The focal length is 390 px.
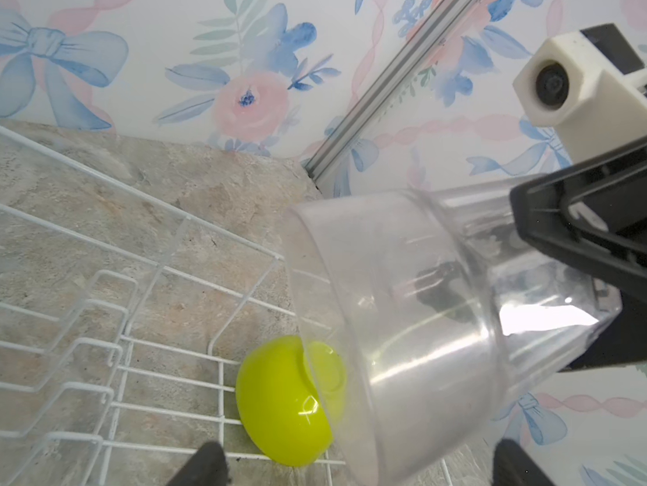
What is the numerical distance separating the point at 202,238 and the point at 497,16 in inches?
22.99

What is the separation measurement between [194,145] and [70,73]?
0.636 ft

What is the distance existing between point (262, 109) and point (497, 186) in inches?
21.86

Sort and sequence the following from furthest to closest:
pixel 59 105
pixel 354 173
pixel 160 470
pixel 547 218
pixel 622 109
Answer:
pixel 354 173
pixel 59 105
pixel 160 470
pixel 622 109
pixel 547 218

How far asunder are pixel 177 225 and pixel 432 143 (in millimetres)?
473

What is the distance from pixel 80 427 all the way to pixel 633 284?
0.336 meters

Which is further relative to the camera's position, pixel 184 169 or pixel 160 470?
pixel 184 169

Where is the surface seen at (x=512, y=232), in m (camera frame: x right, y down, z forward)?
(0.056, -0.003, 0.111)

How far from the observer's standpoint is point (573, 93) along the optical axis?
0.168 metres

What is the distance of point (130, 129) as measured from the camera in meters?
0.518

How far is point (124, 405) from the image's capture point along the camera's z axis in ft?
1.014

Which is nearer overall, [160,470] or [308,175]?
[160,470]

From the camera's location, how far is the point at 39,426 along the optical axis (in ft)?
0.910

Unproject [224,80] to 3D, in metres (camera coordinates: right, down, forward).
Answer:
(-0.132, -0.206, 0.541)

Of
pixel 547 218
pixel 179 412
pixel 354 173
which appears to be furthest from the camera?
pixel 354 173

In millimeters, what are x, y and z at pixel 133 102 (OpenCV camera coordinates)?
(-225, -158, 492)

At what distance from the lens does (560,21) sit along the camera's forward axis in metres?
0.581

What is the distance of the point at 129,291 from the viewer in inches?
14.96

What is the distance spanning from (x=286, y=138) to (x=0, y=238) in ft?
1.548

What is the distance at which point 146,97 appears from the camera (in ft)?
1.627

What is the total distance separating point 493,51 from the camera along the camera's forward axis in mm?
640

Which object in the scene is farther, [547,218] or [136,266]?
[136,266]

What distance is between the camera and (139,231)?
427mm
